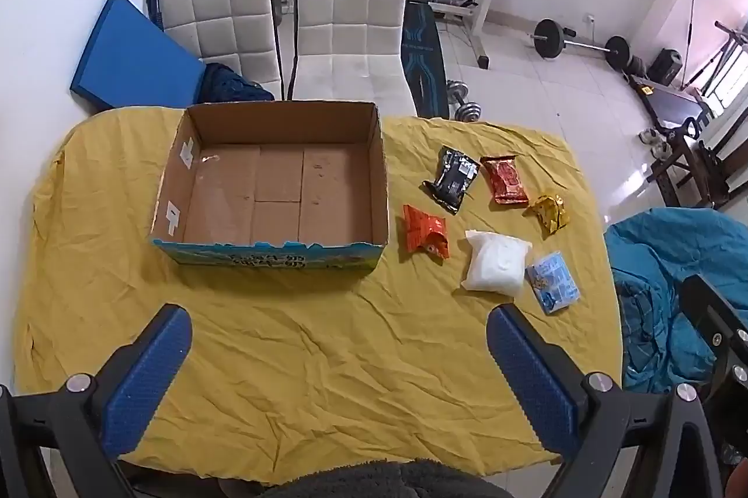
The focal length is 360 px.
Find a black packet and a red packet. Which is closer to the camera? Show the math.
Black packet: at (457, 171), depth ≈ 67.9 cm
Red packet: at (424, 229), depth ≈ 58.7 cm
Comparison: 58.7 < 67.9
Answer: red packet
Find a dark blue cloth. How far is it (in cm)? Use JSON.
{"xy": [223, 84], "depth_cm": 110.2}
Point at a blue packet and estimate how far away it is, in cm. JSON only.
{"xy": [555, 287], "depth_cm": 54.4}
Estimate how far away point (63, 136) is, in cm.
65.6
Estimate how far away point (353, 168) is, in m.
0.679
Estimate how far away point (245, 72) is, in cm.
118.6
